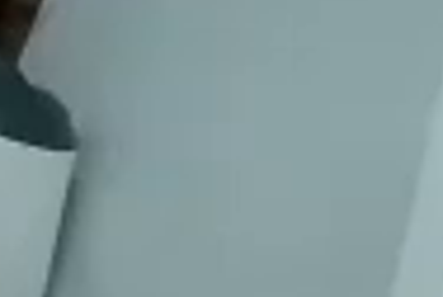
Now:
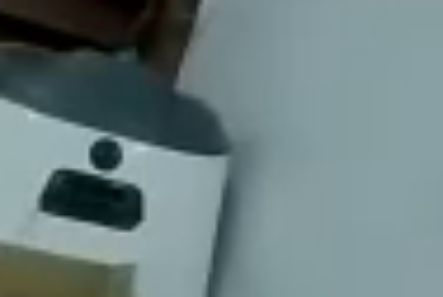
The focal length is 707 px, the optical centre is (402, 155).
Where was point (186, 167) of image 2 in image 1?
[32, 160]
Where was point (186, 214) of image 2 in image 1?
[30, 207]
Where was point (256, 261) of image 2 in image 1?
[95, 256]
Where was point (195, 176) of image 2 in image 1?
[41, 170]
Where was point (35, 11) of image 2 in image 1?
out of view
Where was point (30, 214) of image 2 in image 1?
out of view
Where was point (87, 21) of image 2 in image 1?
out of view
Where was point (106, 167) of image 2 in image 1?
out of view
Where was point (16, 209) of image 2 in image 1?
out of view
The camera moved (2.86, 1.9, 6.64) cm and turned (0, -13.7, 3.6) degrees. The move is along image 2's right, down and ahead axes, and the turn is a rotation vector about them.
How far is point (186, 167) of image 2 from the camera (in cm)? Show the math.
Match in image 1: (32, 160)
Lens distortion: too large to triangulate
Depth by eye ≈ 118.0 cm
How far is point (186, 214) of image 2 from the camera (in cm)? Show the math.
Match in image 1: (30, 207)
Lens distortion: too large to triangulate
Depth by eye ≈ 118.1 cm
